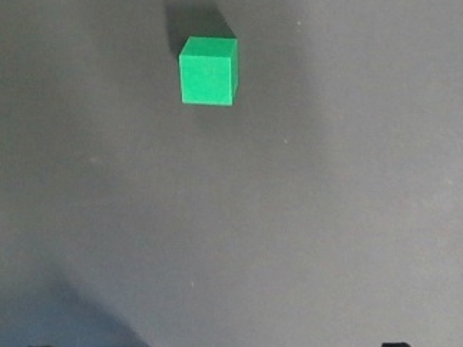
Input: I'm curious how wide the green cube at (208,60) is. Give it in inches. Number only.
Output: 1.5
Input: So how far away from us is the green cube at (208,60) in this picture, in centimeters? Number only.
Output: 37.1
